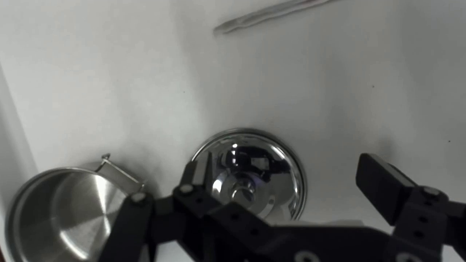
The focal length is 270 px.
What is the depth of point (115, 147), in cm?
21.0
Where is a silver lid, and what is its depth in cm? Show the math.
Position in the image: (259, 177)
Edge pixels: (199, 149), (306, 193)
Size in pixels = √((306 - 199)² + (193 - 149)²) = 116 px
Real size ≈ 8.8 cm
Depth = focal length × real size / size in pixels = 270 × 8.8 / 116 = 20.5 cm
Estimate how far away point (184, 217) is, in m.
0.111
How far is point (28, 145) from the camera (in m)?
0.216
